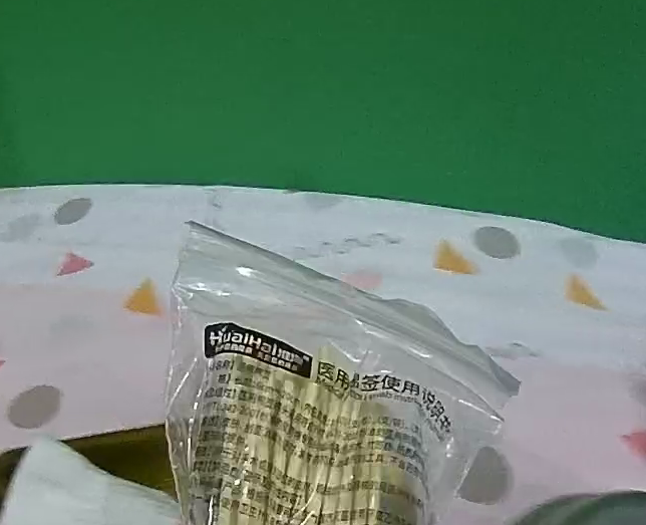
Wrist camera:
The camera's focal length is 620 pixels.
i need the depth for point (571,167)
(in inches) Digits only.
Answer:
16.0
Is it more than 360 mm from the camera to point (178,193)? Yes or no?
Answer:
Yes
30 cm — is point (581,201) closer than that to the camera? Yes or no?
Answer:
No
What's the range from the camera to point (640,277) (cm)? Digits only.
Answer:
38.2
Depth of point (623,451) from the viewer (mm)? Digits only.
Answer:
280
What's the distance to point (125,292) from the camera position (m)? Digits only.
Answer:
0.379
